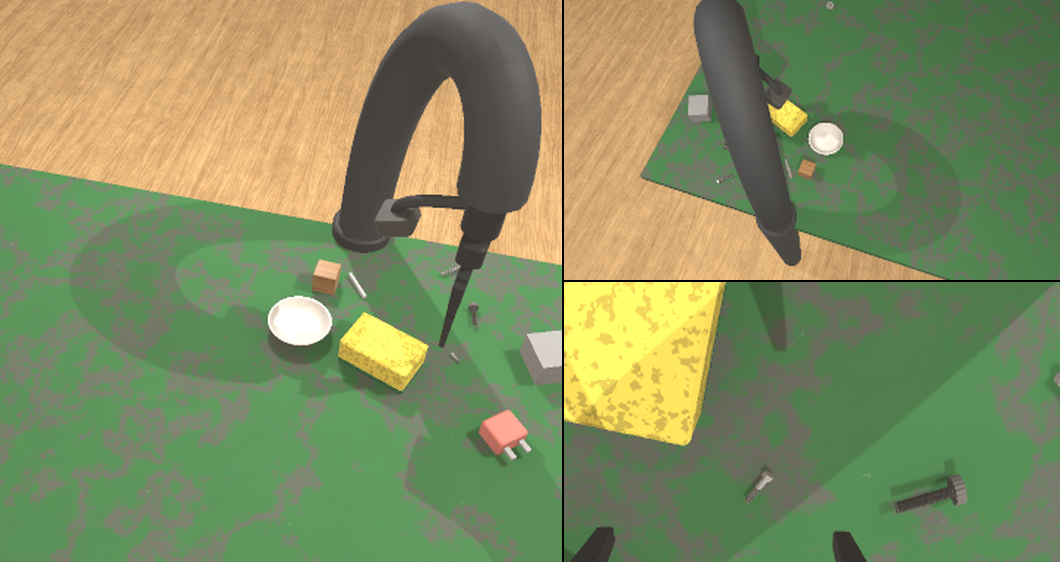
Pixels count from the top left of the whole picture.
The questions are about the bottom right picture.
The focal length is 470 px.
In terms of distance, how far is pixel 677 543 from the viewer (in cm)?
22.1

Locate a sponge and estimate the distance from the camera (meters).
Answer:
[634, 293], 0.141 meters

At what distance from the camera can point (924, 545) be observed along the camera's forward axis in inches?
9.25

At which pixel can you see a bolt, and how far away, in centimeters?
(760,485), 20.9 centimeters

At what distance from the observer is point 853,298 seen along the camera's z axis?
0.615 ft

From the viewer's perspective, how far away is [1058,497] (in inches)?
9.22

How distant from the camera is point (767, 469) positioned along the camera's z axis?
0.211 m

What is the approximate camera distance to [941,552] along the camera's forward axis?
0.780 feet

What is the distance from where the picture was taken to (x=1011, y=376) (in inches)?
8.11
